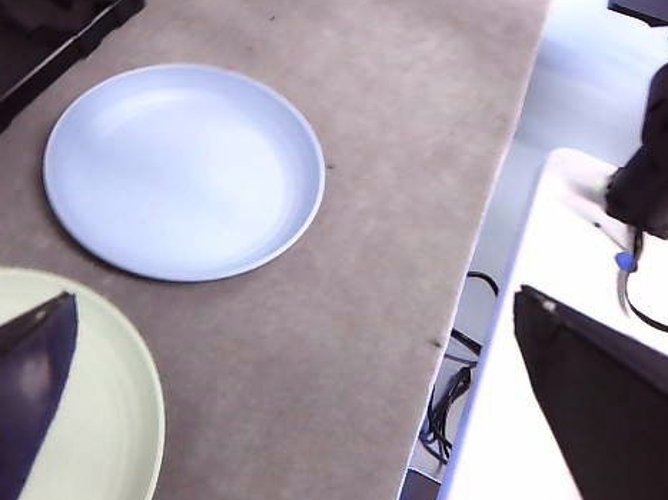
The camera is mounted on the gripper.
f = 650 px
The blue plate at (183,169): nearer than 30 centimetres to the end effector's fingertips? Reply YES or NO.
NO.
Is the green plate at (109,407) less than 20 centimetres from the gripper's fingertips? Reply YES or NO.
NO.
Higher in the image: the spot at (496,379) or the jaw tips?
The jaw tips.
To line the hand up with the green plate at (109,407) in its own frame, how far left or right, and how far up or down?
Left by 10.8 centimetres / down by 18.2 centimetres.
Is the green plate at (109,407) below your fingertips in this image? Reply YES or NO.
YES.
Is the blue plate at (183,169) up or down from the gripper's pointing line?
Down.
